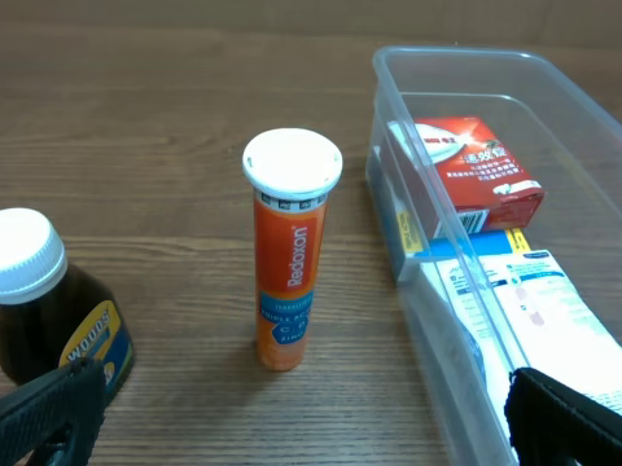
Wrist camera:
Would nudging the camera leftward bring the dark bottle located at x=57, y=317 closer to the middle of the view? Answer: Yes.
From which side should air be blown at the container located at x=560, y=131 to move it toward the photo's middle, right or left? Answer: Right.
